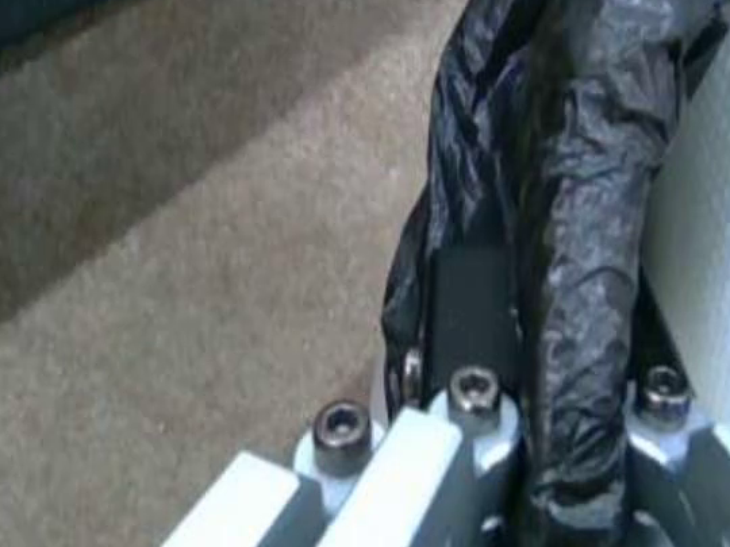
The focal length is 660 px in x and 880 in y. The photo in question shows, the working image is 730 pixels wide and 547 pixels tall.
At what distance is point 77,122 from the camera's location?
490 millimetres

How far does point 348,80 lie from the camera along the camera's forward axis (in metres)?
0.552

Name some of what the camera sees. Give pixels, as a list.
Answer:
- black liner [588,84]

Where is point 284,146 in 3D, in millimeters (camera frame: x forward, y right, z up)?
(519, -59, 74)

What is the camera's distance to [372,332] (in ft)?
1.589

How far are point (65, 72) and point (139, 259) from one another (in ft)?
0.400

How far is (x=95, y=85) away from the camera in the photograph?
501mm

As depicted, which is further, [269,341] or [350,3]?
[350,3]

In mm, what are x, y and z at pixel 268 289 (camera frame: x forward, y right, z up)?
(480, -65, -8)

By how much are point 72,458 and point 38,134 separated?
0.562 ft

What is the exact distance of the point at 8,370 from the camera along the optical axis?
430 millimetres

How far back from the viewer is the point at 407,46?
57.8cm

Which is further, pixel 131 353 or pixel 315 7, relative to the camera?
pixel 315 7

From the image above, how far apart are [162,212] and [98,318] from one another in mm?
68

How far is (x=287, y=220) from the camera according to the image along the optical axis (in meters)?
0.499

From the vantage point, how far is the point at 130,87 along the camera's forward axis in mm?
507

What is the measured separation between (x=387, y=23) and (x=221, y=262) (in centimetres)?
22.4
